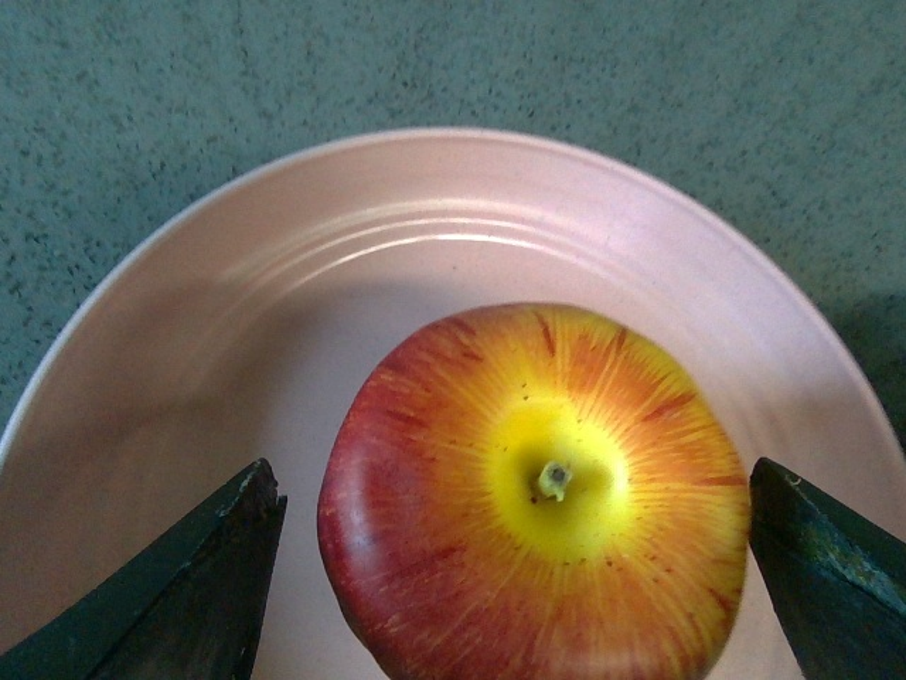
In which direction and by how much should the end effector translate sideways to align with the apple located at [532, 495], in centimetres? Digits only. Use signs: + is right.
0.2

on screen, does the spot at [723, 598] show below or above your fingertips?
below

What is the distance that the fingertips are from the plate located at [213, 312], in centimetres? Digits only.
8.1

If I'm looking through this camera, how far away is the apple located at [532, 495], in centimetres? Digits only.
7.9

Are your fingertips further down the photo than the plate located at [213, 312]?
yes

